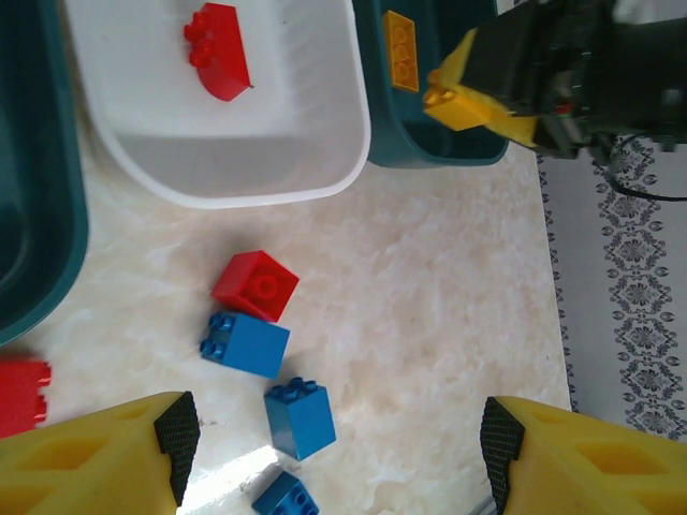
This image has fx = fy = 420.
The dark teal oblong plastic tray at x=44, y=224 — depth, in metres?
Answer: ~0.207 m.
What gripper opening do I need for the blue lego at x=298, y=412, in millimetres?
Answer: ~43 mm.
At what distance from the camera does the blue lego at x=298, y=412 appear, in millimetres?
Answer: ~269 mm.
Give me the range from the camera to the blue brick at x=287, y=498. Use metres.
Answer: ~0.272 m.
